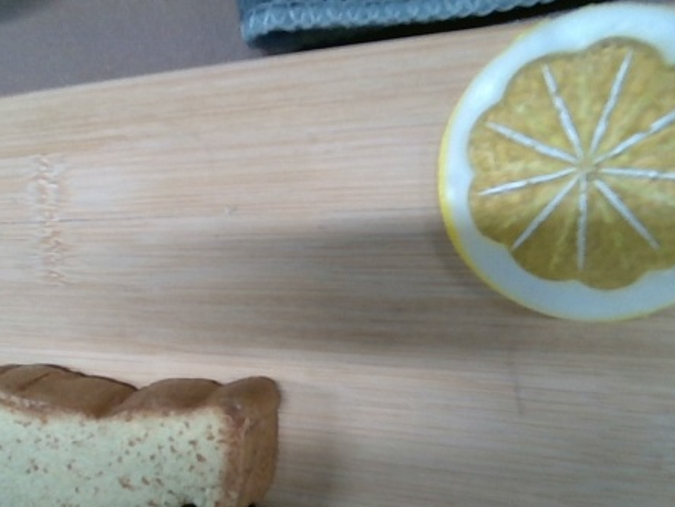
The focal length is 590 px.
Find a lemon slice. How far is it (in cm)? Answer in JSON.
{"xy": [594, 184], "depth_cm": 11.3}
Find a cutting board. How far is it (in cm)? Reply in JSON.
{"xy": [505, 464], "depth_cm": 13.4}
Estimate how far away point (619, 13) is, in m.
0.10
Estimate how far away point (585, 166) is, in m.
0.11
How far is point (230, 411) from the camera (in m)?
0.14
